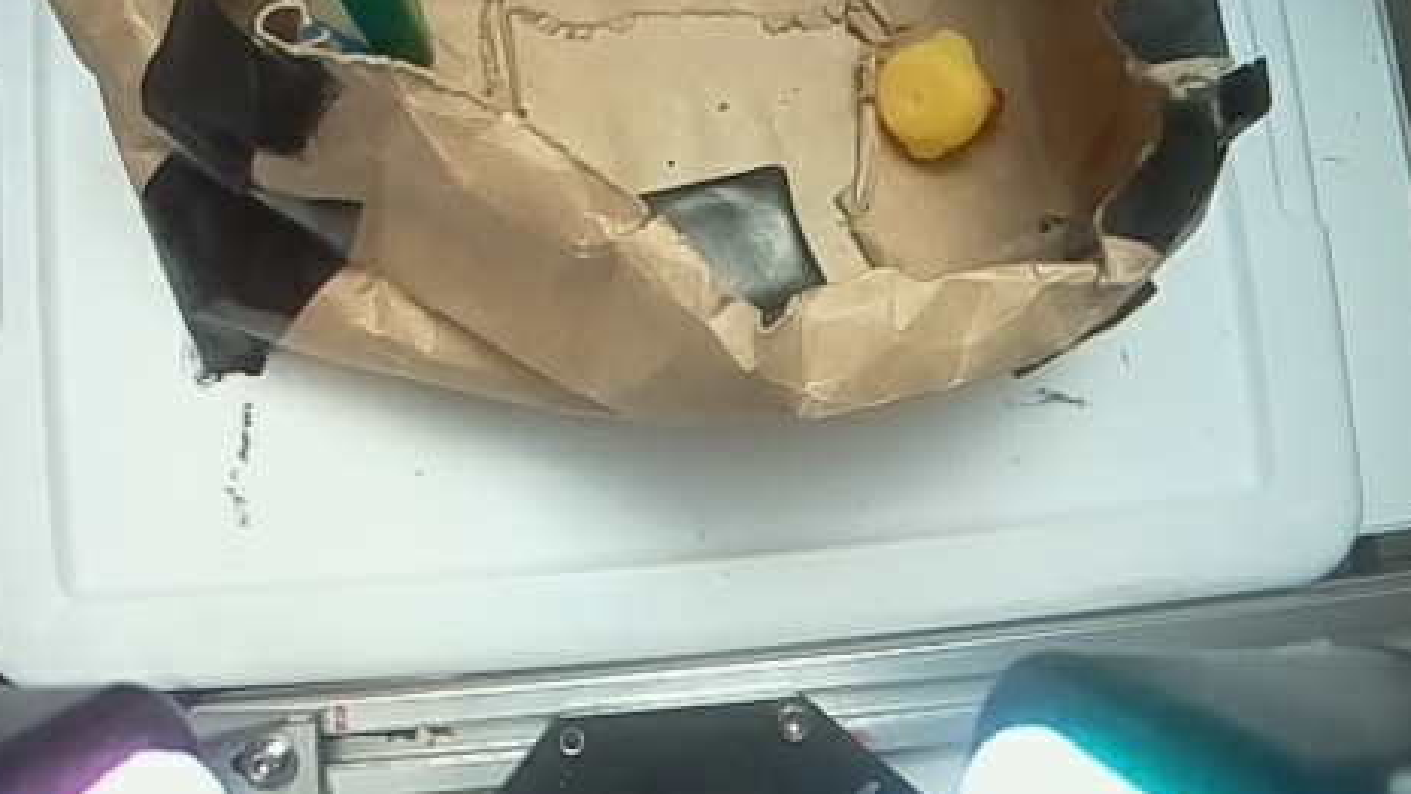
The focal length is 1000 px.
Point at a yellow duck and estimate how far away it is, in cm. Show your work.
Pixel: (934, 92)
Opposite edges: (884, 125), (980, 68)
Span in pixels = sqrt((980 - 884)^2 + (125 - 68)^2) = 112 px
Physical span: about 3.0 cm
Depth = focal length * physical span / span in pixels = 1000 * 3.0 / 112 = 26.8 cm
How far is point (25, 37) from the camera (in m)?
0.306
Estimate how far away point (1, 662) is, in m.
0.290
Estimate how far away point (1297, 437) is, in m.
0.285
